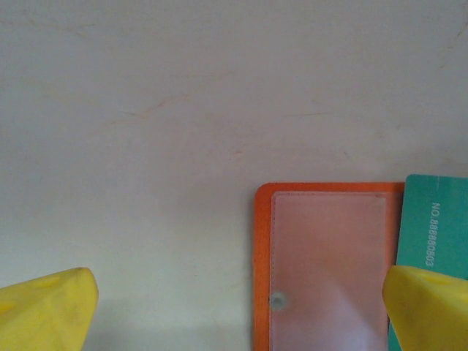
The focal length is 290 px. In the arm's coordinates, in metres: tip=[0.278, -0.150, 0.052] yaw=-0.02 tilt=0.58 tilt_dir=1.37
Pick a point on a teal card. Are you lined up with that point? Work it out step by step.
Teal card: pixel (433, 241)
Where the gripper would land: (229, 262)
Error right in the image ≈ 0.088 m
Error up in the image ≈ 0.009 m
Image right, in the arm's axes = (cos(yaw), sin(yaw)) = (cos(-0.02), sin(-0.02)) = (1.000, -0.020)
Image up, in the arm's axes = (-sin(yaw), cos(yaw)) = (0.020, 1.000)
Move = error right × image right + error up × image up = 0.088 × (1.000, -0.020) + 0.009 × (0.020, 1.000) = (0.088, 0.007) m
Target = tip + move = (0.278, -0.150) + (0.088, 0.007) = (0.366, -0.143) m
Distance to move = √(0.088² + 0.007²) = 0.088 m
Lined up (within 0.02 m)? 0.088 ≥ 0.02, so no
